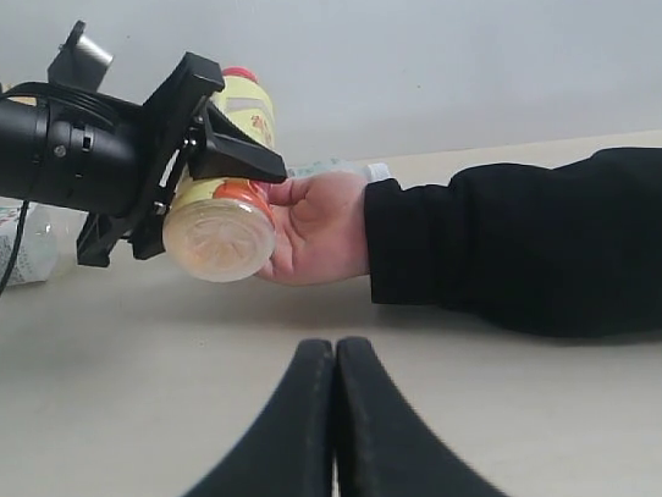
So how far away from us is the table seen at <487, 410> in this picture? Approximately 36.8 cm.
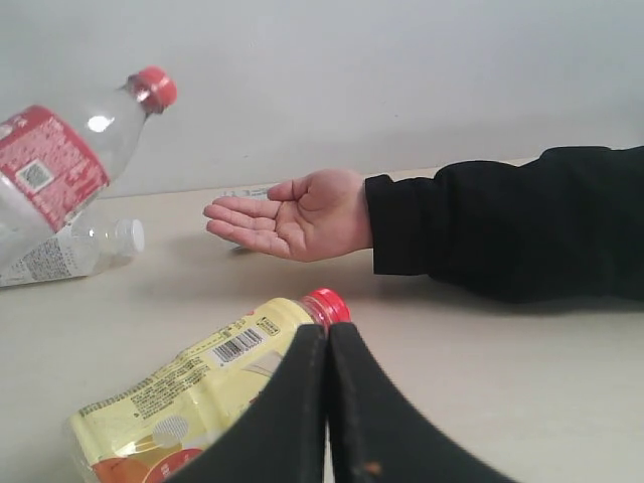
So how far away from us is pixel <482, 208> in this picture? Approximately 36.6 cm.
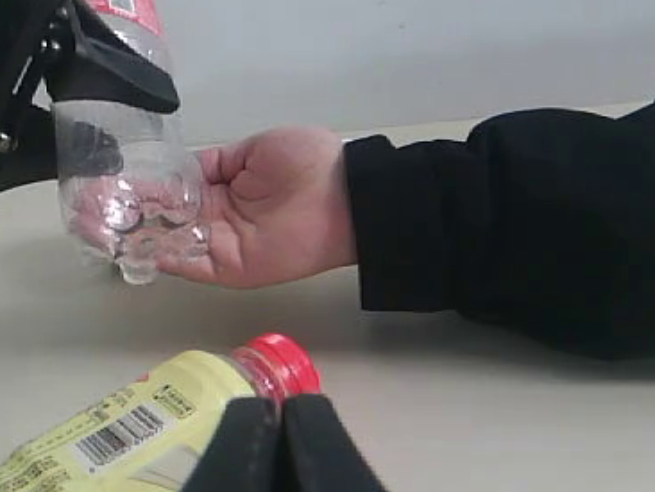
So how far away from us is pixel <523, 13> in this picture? Approximately 66.0 cm.
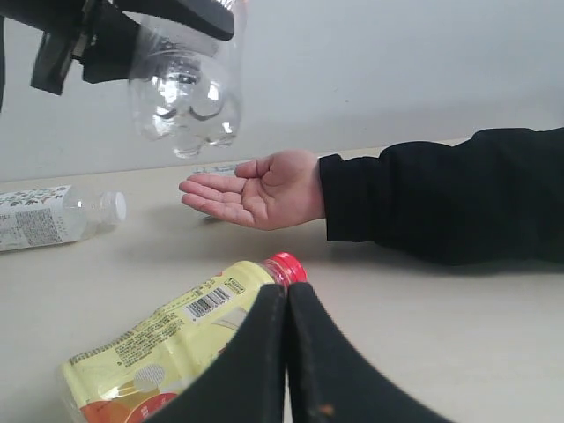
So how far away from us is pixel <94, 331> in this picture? Approximately 40.3 cm.
